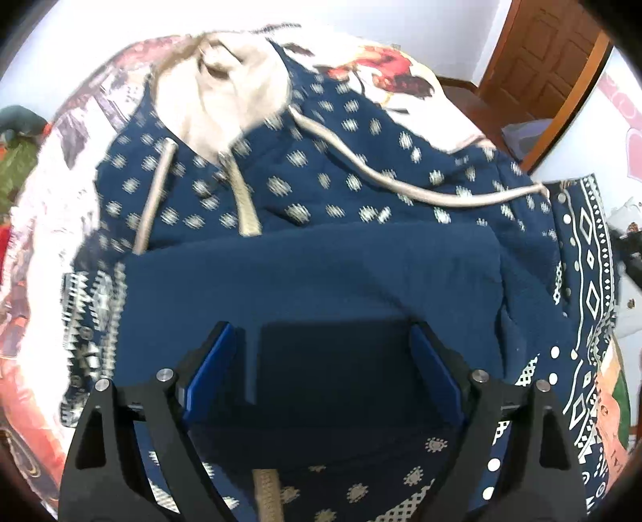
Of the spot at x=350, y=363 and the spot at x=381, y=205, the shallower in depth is the spot at x=350, y=363.
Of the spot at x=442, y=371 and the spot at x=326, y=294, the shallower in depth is the spot at x=442, y=371.
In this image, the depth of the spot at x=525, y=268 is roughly 11.1 cm.
